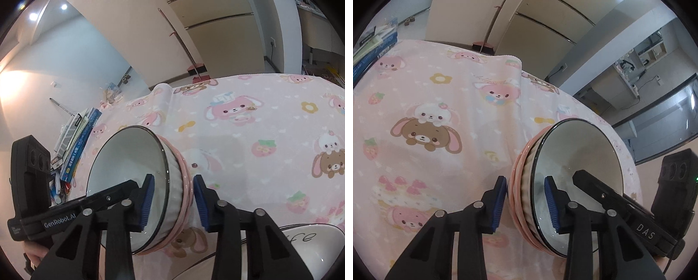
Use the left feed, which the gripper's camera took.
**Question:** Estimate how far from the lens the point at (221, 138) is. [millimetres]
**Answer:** 168 millimetres from the camera.

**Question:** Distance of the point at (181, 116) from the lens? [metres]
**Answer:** I'd estimate 0.224 metres.

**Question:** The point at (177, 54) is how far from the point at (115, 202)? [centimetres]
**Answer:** About 152.8 centimetres apart.

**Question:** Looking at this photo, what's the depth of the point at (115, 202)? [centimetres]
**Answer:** The depth is 11.5 centimetres.

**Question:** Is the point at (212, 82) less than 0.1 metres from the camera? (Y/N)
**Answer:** N.

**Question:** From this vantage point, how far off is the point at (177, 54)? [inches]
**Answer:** Somewhere near 48.0 inches.

